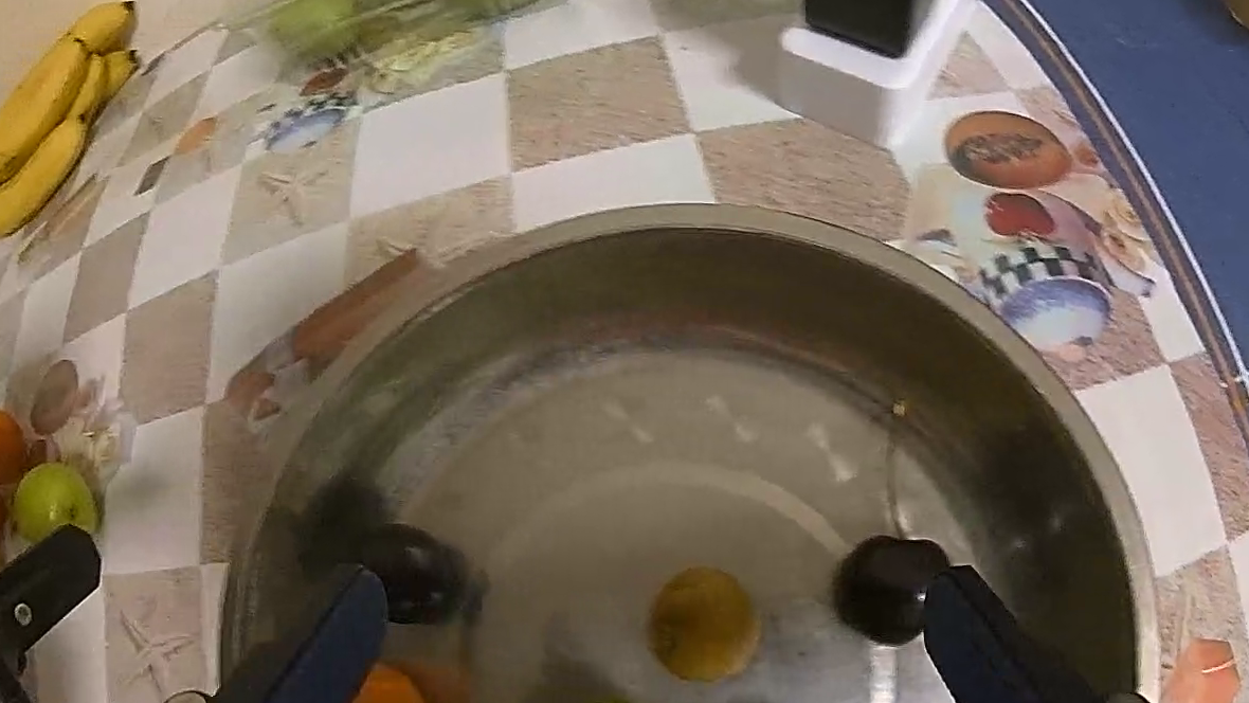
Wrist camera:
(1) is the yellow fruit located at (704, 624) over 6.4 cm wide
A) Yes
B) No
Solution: B
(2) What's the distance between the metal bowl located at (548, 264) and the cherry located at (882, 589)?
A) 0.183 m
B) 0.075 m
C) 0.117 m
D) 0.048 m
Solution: C
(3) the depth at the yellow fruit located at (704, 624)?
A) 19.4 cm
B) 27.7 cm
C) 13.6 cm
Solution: C
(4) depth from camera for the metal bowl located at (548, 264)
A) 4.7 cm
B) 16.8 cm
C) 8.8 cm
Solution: B
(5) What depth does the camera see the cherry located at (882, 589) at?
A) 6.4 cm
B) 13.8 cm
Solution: B
